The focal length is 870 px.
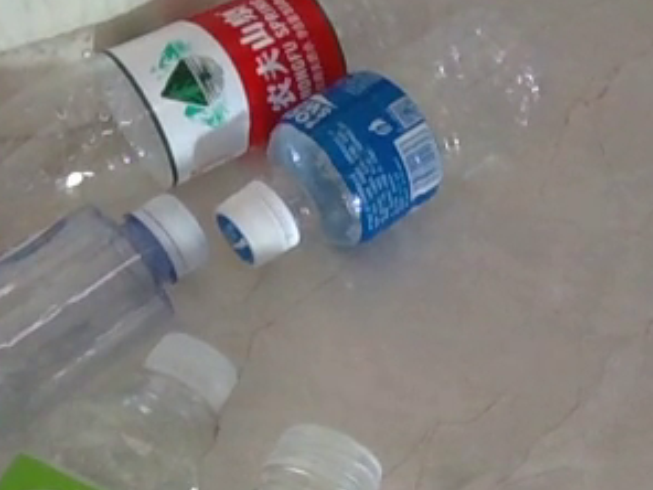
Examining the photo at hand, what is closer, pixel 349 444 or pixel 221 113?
pixel 349 444

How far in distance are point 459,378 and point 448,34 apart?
16.7 cm

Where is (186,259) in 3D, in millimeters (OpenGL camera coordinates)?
(-54, -6, -353)

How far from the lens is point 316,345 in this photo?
1.216ft

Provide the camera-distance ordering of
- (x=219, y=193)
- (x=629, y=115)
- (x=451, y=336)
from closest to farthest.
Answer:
(x=451, y=336)
(x=219, y=193)
(x=629, y=115)

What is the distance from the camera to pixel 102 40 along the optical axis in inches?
15.50

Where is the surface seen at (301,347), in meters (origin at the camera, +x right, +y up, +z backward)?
(-0.010, -0.044, -0.370)

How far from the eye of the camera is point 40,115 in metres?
0.403

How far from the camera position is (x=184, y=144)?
14.69 inches

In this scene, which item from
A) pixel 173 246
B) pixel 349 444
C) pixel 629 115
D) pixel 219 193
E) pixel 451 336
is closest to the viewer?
pixel 349 444

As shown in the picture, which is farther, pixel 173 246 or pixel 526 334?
pixel 526 334

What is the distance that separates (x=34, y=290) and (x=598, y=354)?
0.231 m

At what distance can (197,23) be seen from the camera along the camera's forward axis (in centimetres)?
38.6

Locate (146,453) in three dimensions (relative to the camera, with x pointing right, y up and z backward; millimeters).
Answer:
(-58, -69, -291)

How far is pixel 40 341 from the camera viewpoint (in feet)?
1.052

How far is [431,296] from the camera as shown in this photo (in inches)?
15.17

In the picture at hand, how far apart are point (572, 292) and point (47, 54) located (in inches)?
9.81

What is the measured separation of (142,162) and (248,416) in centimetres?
13.4

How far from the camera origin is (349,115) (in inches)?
14.06

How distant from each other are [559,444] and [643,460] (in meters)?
0.036

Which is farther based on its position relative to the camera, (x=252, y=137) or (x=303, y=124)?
(x=252, y=137)

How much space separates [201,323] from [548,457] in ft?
0.510

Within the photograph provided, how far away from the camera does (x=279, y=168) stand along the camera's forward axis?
14.78 inches
